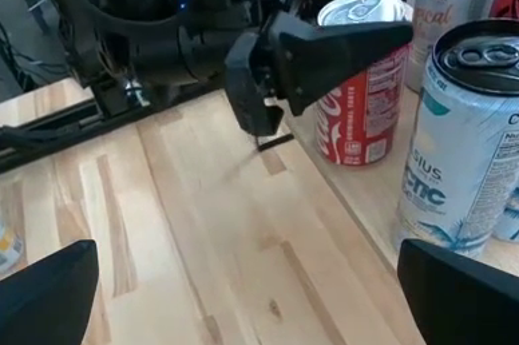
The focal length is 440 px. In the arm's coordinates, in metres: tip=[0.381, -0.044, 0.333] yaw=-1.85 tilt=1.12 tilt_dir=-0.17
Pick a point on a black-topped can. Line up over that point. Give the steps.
Black-topped can: at (500, 62)
Where the gripper would land: below the image
Gap right in the image ≈ 0.106 m
Gap up in the image ≈ 0.104 m
Image right, in the arm's axes = (cos(yaw), sin(yaw)) = (cos(-1.85), sin(-1.85)) = (-0.276, -0.961)
Image up, in the arm's axes = (-sin(yaw), cos(yaw)) = (0.961, -0.276)
Move = gap right × image right + gap up × image up = 0.106 × (-0.276, -0.961) + 0.104 × (0.961, -0.276) = (0.071, -0.131) m
Target = tip + move = (0.381, -0.044) + (0.071, -0.131) = (0.452, -0.175) m
Distance to move = √(0.071² + (-0.131)²) = 0.149 m
Lined up before moving (within 0.02 m)? 0.149 ≥ 0.02, so no
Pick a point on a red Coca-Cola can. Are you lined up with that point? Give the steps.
Red Coca-Cola can: at (357, 111)
Where the gripper would land: below the image
Gap right in the image ≈ 0.065 m
Gap up in the image ≈ 0.185 m
Image right, in the arm's axes = (cos(yaw), sin(yaw)) = (cos(-1.85), sin(-1.85)) = (-0.276, -0.961)
Image up, in the arm's axes = (-sin(yaw), cos(yaw)) = (0.961, -0.276)
Move = gap right × image right + gap up × image up = 0.065 × (-0.276, -0.961) + 0.185 × (0.961, -0.276) = (0.160, -0.114) m
Target = tip + move = (0.381, -0.044) + (0.160, -0.114) = (0.541, -0.158) m
Distance to move = √(0.160² + (-0.114)²) = 0.196 m
Lined up (within 0.02 m)? 0.196 ≥ 0.02, so no
